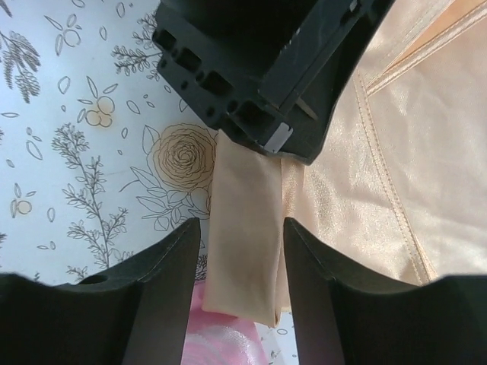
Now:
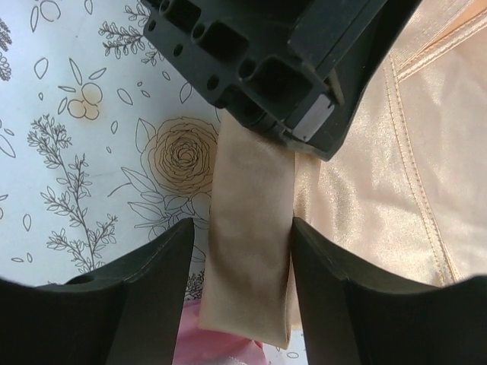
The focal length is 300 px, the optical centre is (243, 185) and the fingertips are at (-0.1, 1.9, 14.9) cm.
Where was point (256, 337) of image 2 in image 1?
[250, 317]
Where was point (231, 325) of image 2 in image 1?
[230, 307]
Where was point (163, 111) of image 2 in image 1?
[166, 119]
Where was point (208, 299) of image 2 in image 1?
[210, 285]
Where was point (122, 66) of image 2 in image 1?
[131, 82]
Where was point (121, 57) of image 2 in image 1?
[130, 74]
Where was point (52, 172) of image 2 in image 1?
[72, 172]
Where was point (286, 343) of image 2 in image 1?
[276, 323]
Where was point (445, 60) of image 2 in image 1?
[408, 77]
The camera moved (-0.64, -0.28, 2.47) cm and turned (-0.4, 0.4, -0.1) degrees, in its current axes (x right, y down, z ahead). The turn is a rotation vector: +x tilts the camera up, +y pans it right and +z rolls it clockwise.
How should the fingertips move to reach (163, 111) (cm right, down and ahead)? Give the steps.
In image 1: (166, 119)
Lens distortion: small
With the camera's turn undone = (166, 119) rotated by (0.4, -0.4, 0.1) degrees = (164, 117)
Shift in y = 117 - 111 = 6 px, too small to triangulate
Depth by eye ≈ 14.2 cm
Right of the camera = (x - centre x) × depth / focal length = (163 - 243) × 14.2 / 300 = -3.8 cm
Down from the camera = (y - centre y) × depth / focal length = (111 - 185) × 14.2 / 300 = -3.5 cm
From the fingertips = (right, down, depth) - fingertips = (-3.8, -3.5, 14.2) - (-0.1, 1.9, 14.9) = (-3.7, -5.4, -0.7) cm
Is that point where the fingertips would close? no
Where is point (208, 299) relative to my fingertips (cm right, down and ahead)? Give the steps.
In image 1: (210, 285)
Lens distortion: too large to triangulate
Depth by eye ≈ 13.8 cm
Right of the camera = (x - centre x) × depth / focal length = (208 - 243) × 13.8 / 300 = -1.6 cm
Down from the camera = (y - centre y) × depth / focal length = (299 - 185) × 13.8 / 300 = 5.2 cm
From the fingertips = (right, down, depth) - fingertips = (-1.6, 5.2, 13.8) - (-0.1, 1.9, 14.9) = (-1.5, 3.3, -1.1) cm
Is that point where the fingertips would close? maybe
